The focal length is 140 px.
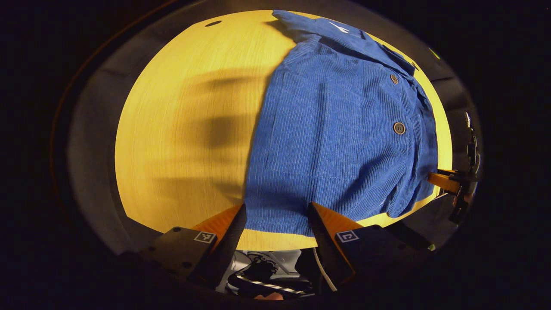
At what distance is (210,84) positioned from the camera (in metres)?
0.158

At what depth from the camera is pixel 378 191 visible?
0.516ft

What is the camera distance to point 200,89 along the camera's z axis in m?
0.158

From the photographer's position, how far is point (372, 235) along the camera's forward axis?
2.45 inches

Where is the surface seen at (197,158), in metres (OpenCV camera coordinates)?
(-0.102, 0.001, 0.159)

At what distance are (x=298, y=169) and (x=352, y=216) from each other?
11.3 cm

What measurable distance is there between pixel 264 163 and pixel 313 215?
8.4cm

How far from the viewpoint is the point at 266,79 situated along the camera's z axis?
161 mm

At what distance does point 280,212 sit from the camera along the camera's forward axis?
0.157 meters

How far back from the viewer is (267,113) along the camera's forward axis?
15.9 cm

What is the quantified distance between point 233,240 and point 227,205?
0.068 metres

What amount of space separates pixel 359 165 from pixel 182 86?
302mm

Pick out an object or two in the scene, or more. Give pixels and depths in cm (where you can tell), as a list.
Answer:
- blue garment (339, 129)
- tabletop (181, 129): 15.8 cm

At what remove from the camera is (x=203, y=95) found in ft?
0.520

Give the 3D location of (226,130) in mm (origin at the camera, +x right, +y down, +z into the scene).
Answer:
(-61, -38, 160)
